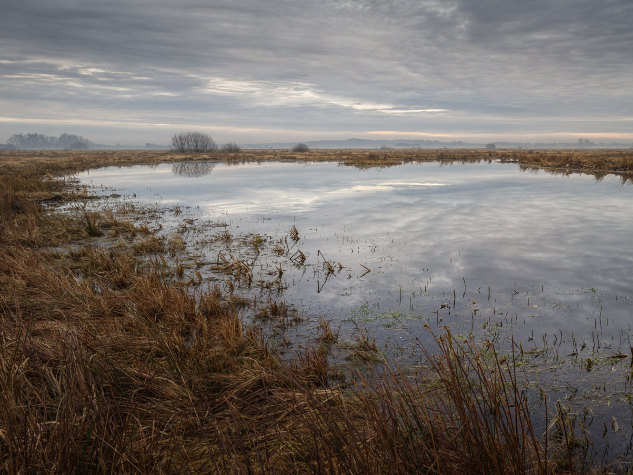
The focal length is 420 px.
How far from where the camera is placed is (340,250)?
441 inches

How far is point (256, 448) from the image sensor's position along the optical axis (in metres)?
2.44

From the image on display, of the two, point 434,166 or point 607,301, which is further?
point 434,166

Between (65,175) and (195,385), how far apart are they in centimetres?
4274

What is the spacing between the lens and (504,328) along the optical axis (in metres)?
6.14

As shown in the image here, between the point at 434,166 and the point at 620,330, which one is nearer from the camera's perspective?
the point at 620,330

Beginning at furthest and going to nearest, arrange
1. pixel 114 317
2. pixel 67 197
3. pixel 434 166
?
1. pixel 434 166
2. pixel 67 197
3. pixel 114 317

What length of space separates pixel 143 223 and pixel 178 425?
1285cm

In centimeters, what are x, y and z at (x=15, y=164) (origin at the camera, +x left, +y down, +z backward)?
(3716, -910, -5429)

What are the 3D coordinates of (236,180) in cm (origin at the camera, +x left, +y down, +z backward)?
(637, -466, -3453)

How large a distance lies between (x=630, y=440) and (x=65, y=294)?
7145 millimetres

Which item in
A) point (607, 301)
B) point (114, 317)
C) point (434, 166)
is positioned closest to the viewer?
point (114, 317)

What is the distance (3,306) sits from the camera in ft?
16.2

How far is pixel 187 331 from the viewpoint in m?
6.09

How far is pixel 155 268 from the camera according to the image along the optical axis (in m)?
7.77

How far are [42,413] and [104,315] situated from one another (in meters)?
2.66

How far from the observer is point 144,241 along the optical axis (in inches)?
480

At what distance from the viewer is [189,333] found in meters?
6.11

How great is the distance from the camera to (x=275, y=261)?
404 inches

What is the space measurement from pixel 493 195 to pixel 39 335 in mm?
21591

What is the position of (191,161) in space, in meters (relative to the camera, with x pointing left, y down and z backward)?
(19.91, -12.22, -68.87)

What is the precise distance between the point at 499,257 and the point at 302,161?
5693 centimetres

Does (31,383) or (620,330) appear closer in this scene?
(31,383)
